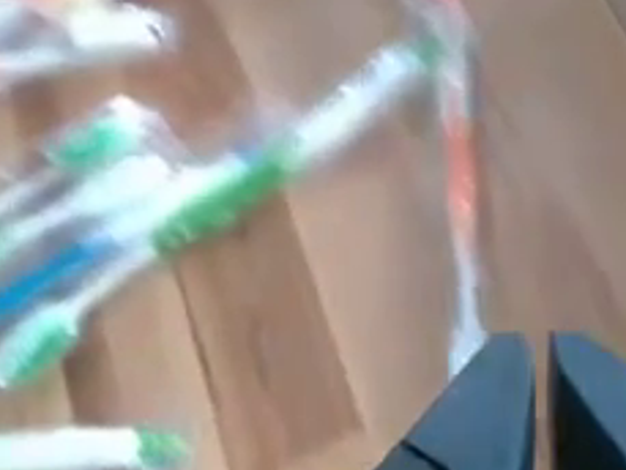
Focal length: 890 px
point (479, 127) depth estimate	306 mm
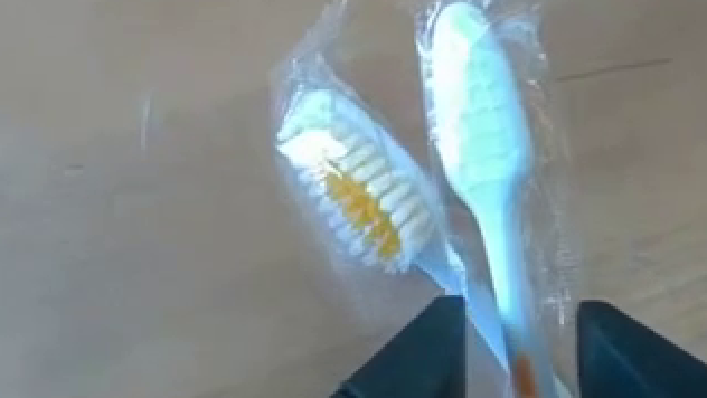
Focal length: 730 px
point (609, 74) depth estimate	131 mm
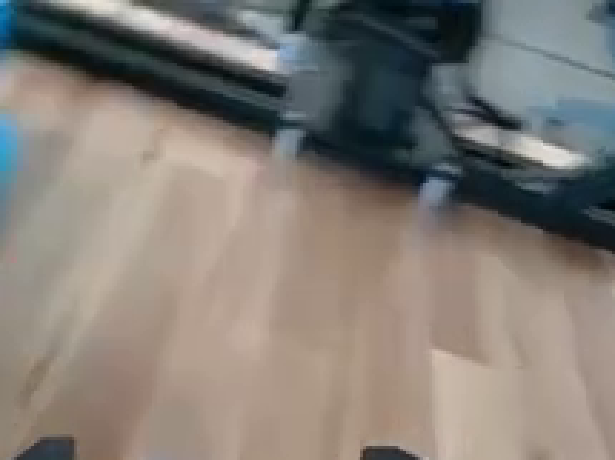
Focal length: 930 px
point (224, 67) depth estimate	711 mm
